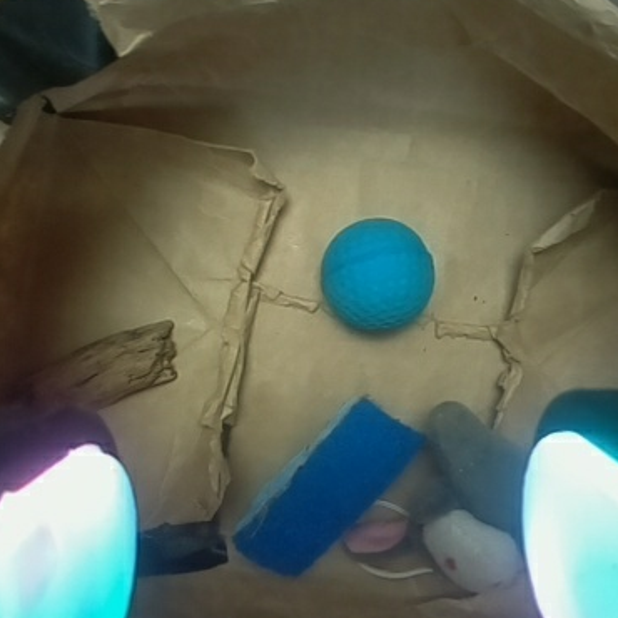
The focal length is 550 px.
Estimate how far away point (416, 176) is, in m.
0.224
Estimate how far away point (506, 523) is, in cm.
17.6
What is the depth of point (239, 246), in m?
0.217
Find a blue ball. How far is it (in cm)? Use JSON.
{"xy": [379, 276], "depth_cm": 19.3}
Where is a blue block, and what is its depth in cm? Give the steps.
Pixel: (329, 486)
Edges: (256, 563), (394, 417)
Size in pixels = √((394 − 256)² + (563 − 417)²) = 201 px
Physical size ≈ 7.1 cm
Distance from the camera = focal length × physical size / size in pixels = 550 × 7.1 / 201 = 19.4 cm
